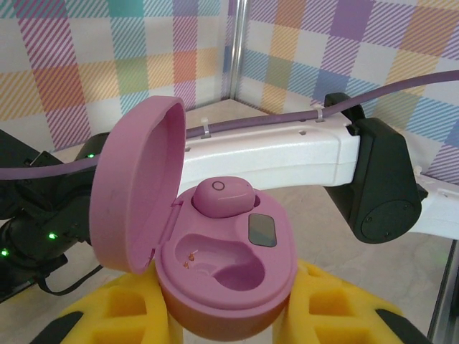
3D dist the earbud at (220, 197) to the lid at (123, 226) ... 0.041 meters
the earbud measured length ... 0.021 meters
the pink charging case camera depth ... 0.079 meters
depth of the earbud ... 0.091 meters
